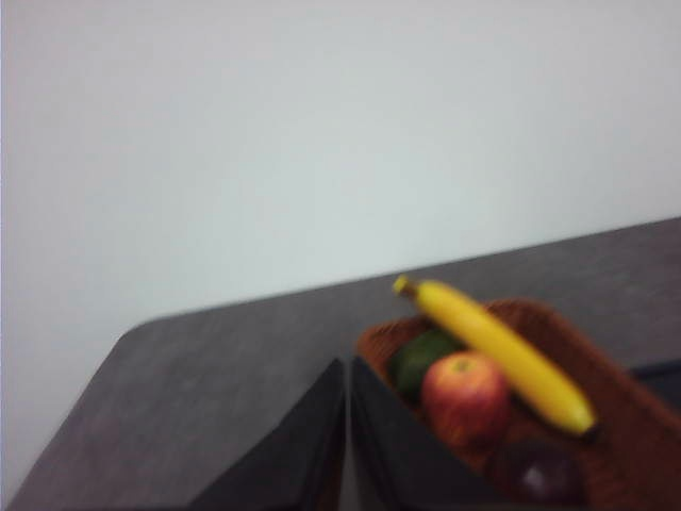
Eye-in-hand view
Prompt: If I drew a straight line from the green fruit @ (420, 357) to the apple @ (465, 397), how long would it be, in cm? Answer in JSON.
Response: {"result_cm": 7}

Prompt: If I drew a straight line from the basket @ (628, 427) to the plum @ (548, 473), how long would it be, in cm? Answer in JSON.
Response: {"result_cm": 10}

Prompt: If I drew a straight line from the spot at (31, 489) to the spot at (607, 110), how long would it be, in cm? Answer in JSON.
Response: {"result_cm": 85}

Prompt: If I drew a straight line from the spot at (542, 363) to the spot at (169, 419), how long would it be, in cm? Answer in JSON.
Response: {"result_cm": 37}

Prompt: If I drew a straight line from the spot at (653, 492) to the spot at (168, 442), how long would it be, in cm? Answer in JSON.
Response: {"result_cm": 41}

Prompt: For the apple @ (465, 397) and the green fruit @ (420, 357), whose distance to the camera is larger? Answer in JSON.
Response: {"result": "green fruit"}

